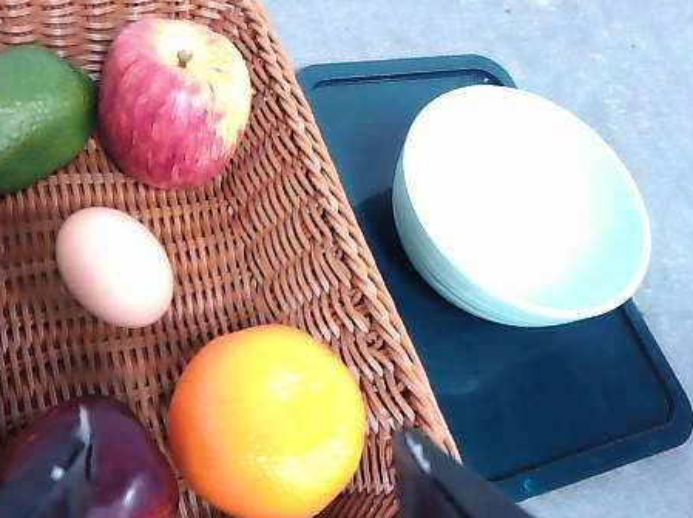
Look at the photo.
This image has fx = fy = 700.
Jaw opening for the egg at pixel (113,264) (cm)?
Looks like 5.8 centimetres.

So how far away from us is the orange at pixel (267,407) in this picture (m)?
Roughly 0.258 metres.

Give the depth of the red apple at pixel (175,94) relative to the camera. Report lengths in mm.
Approximately 302 millimetres.

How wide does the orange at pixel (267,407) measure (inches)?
Approximately 2.9 inches.

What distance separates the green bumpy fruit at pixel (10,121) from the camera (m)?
The green bumpy fruit at pixel (10,121) sits about 0.295 metres away.

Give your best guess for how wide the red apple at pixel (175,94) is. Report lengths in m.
Around 0.069 metres, I'd say.

